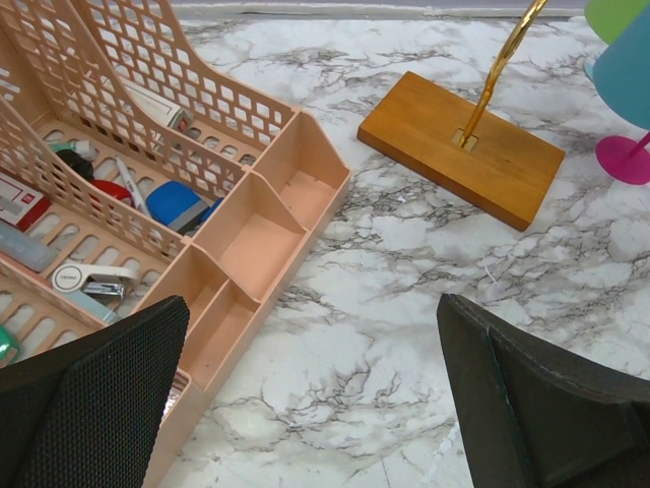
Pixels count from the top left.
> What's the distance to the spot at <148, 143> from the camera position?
42 cm
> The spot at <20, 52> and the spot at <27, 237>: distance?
17 cm
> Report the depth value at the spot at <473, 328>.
11 cm
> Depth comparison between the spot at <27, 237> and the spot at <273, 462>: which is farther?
the spot at <27, 237>
